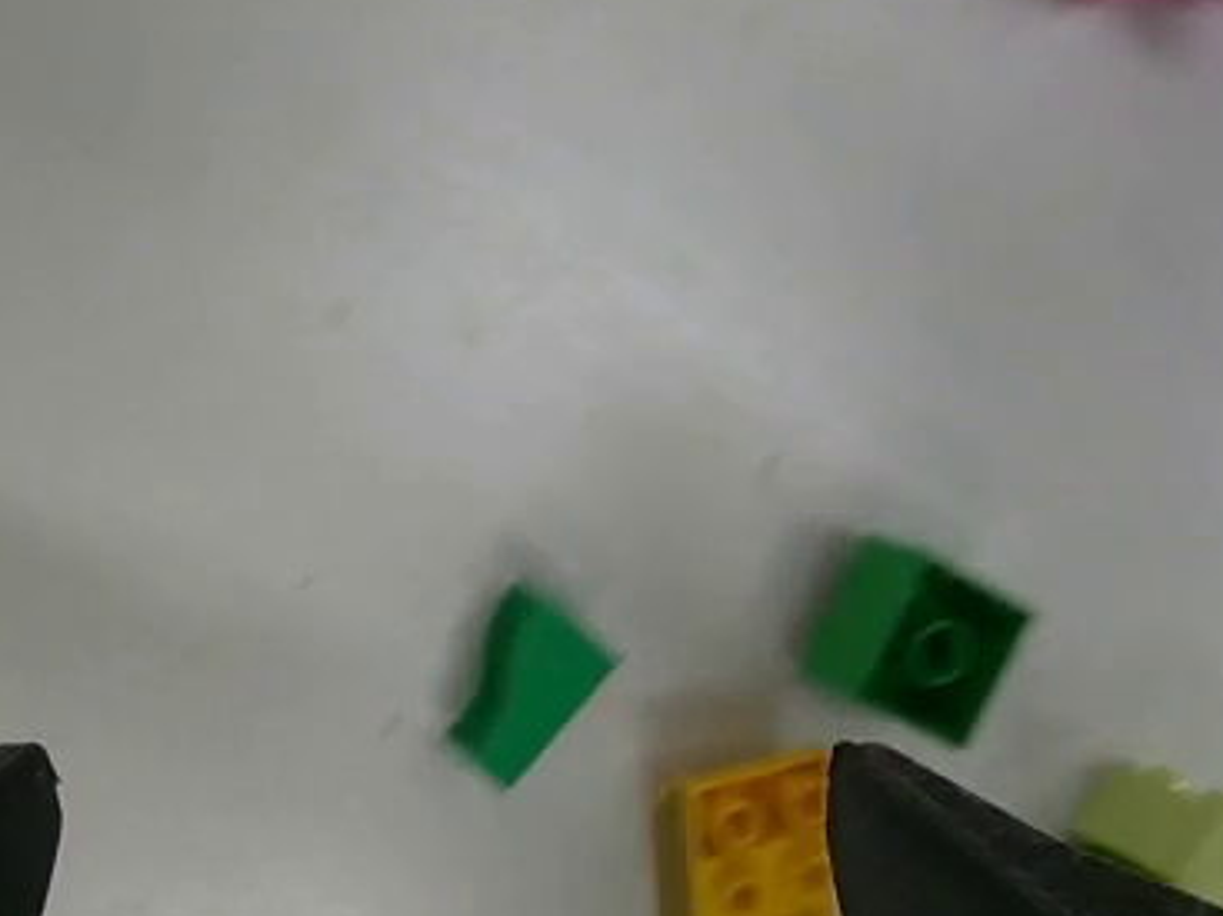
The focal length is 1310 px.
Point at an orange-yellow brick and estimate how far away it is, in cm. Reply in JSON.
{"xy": [744, 834], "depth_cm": 24.7}
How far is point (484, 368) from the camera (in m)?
0.23
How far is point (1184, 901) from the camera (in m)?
0.10
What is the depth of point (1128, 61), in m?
0.26
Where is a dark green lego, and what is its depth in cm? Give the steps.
Location: (914, 641)
Opposite edges: (833, 600), (997, 682)
Apparent size = sqrt((997 - 833)^2 + (682 - 600)^2) = 183 px
Real size ≈ 3.7 cm
Distance from the camera = focal length * real size / apparent size = 1310 * 3.7 / 183 = 26.5 cm
